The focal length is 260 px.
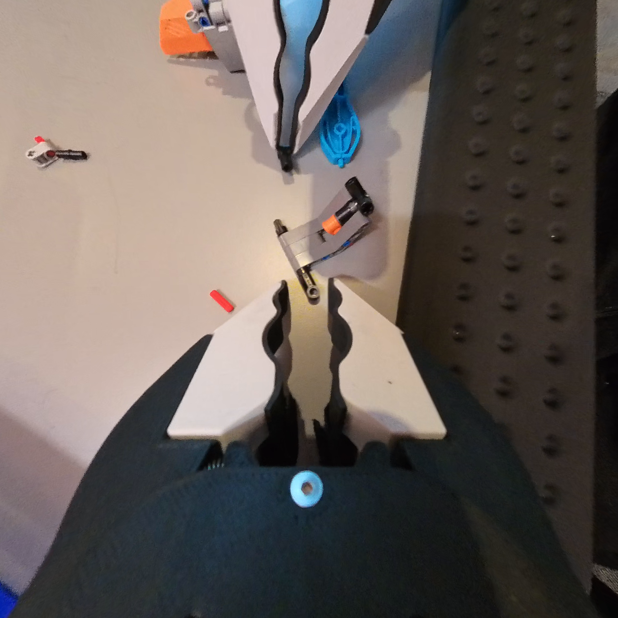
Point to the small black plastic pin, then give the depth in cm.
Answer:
(285, 162), 15.7 cm

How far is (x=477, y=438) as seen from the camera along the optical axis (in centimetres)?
6.1

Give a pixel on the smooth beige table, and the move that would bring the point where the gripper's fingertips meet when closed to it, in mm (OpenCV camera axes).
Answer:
(134, 234), offset (-109, -31, 10)

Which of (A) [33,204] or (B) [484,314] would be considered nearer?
(B) [484,314]

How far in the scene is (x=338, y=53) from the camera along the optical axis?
120mm

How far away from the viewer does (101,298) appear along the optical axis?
15.4 cm

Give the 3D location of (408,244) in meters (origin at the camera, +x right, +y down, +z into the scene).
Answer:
(0.061, -0.039, 0.158)

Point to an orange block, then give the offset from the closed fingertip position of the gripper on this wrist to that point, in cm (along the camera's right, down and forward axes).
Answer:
(180,36), offset (-8.4, -16.2, 1.7)

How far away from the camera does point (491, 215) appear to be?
143 mm

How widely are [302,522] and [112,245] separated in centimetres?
18.3

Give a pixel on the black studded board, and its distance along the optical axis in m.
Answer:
(501, 234), 0.141 m

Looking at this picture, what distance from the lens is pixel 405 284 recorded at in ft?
0.492

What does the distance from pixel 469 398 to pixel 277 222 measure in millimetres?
131

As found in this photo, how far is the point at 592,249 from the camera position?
14.0 centimetres

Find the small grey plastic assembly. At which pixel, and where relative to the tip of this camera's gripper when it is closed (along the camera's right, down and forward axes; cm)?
(321,237), offset (0.7, -2.7, 0.2)

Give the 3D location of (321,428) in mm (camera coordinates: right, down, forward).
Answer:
(7, 65, 141)

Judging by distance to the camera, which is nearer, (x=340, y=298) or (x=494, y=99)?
(x=340, y=298)

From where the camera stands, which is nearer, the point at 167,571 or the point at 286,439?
the point at 167,571

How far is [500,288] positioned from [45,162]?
283mm

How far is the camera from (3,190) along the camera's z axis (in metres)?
0.166

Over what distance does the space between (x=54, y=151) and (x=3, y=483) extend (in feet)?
0.635

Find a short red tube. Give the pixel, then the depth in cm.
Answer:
(221,301), 15.0 cm

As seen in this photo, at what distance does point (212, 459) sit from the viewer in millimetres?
61
